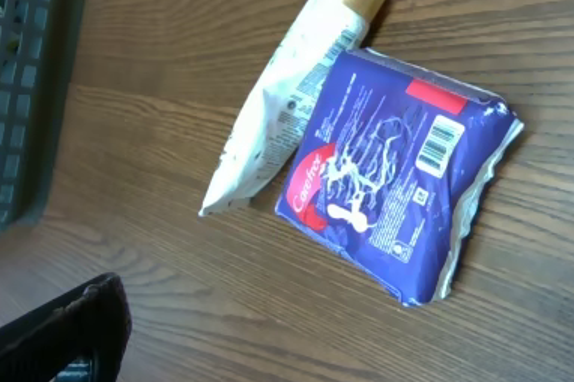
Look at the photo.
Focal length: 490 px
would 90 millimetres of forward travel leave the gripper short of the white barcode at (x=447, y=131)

yes

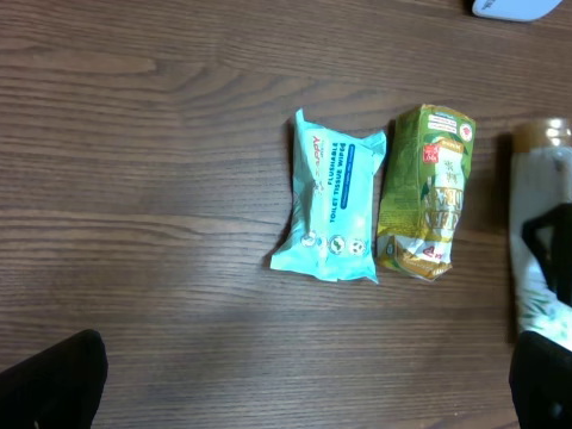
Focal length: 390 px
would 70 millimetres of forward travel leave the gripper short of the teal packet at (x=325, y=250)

yes

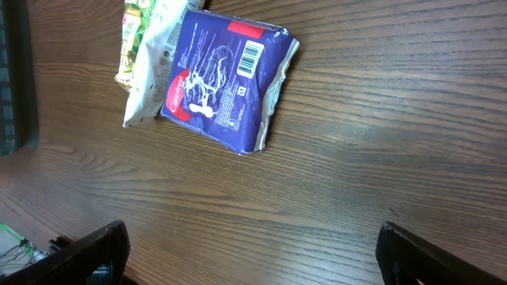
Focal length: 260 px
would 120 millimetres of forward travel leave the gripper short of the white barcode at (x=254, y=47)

yes

